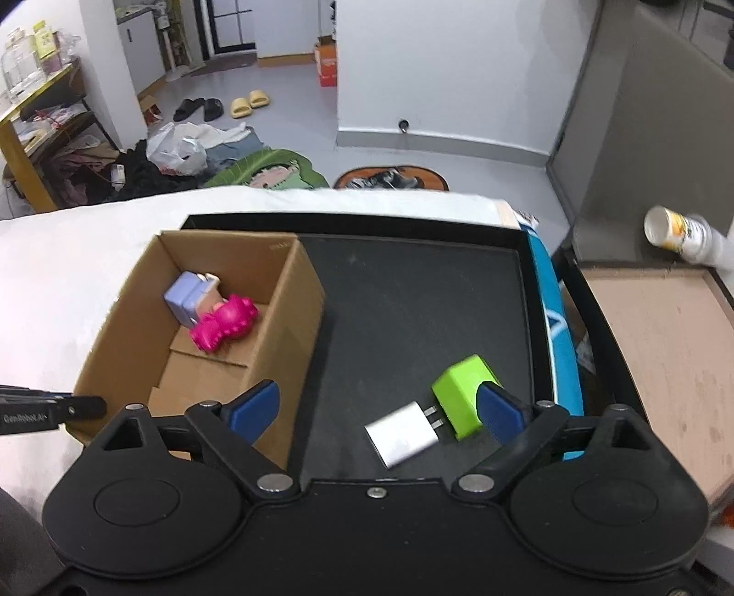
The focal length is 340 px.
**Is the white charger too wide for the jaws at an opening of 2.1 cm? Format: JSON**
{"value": true}

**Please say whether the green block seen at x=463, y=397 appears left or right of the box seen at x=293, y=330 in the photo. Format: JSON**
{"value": "right"}

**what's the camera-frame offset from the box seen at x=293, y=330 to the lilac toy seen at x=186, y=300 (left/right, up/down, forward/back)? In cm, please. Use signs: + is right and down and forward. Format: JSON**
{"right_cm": -11.7, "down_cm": -2.3, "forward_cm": 3.7}

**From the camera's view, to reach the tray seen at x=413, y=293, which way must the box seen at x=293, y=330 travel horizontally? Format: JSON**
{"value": "right"}

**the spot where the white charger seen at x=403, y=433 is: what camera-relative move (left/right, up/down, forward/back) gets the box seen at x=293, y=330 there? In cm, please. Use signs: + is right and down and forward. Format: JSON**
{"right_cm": 8.3, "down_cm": 8.2, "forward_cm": 0.8}

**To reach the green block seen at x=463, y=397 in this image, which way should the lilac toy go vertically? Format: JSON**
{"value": "down"}

